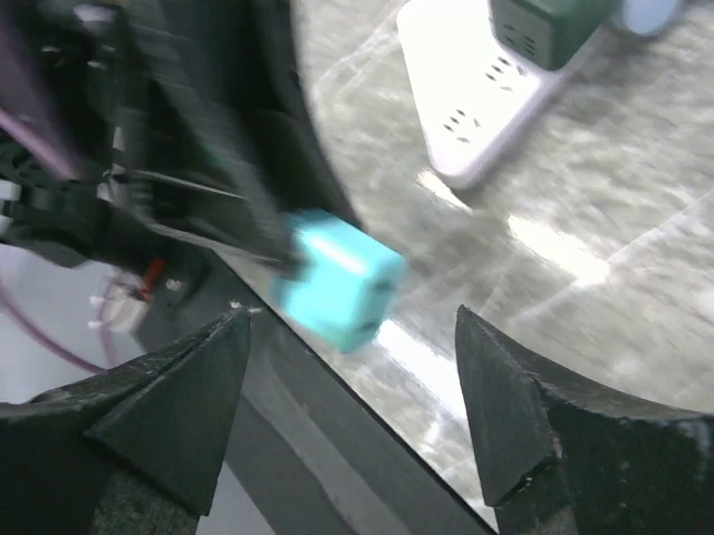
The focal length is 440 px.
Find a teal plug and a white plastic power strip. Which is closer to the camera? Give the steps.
Teal plug: pixel (340, 294), depth: about 15.8 cm
White plastic power strip: pixel (476, 91), depth: about 28.7 cm
Compare the depths: 15.8 < 28.7
Closer: teal plug
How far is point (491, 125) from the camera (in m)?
0.281
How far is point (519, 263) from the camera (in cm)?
28.2
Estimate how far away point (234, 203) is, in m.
0.186
